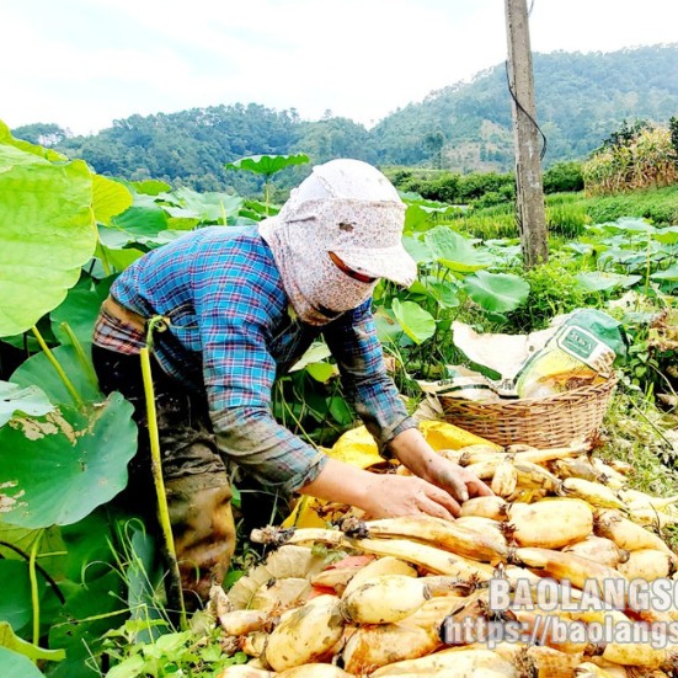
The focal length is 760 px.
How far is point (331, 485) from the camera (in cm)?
160.8
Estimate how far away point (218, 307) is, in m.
1.64
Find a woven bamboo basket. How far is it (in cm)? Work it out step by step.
Location: (534, 416)
Edges: (446, 421), (606, 412)
Apparent size = sqrt((606 - 446)^2 + (421 - 412)^2) = 160 px
Actual size ≈ 43.6 cm
Depth = focal length * actual size / apparent size = 760 * 43.6 / 160 = 207.1 cm
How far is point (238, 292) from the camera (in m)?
1.66
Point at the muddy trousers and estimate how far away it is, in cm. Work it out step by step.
Location: (180, 474)
Edges: (133, 356), (219, 582)
Apparent size = sqrt((219 - 133)^2 + (582 - 356)^2) = 242 px
Actual size ≈ 61.5 cm
Depth = focal length * actual size / apparent size = 760 * 61.5 / 242 = 193.1 cm
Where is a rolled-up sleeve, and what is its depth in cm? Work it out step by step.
Location: (246, 386)
Edges: (212, 276), (283, 490)
Apparent size = sqrt((283 - 212)^2 + (490 - 276)^2) = 225 px
Actual size ≈ 48.1 cm
Depth = focal length * actual size / apparent size = 760 * 48.1 / 225 = 162.5 cm
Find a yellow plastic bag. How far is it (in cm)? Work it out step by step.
Location: (370, 455)
Edges: (282, 522), (454, 426)
Apparent size = sqrt((454 - 282)^2 + (522 - 426)^2) = 197 px
Actual size ≈ 53.3 cm
Depth = focal length * actual size / apparent size = 760 * 53.3 / 197 = 205.6 cm
